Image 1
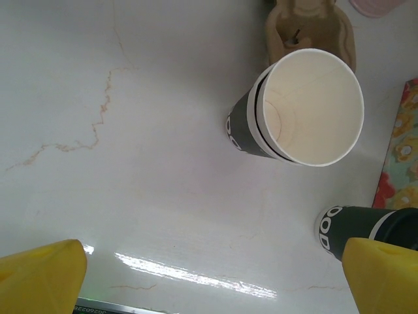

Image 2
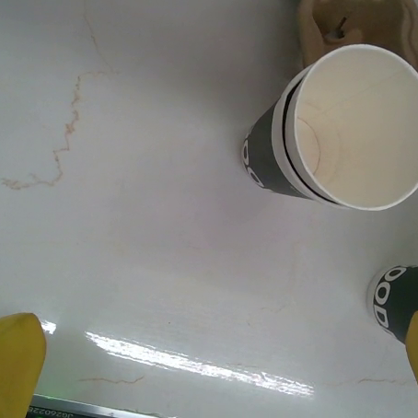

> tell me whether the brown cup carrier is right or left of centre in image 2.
Right.
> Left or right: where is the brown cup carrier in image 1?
Right.
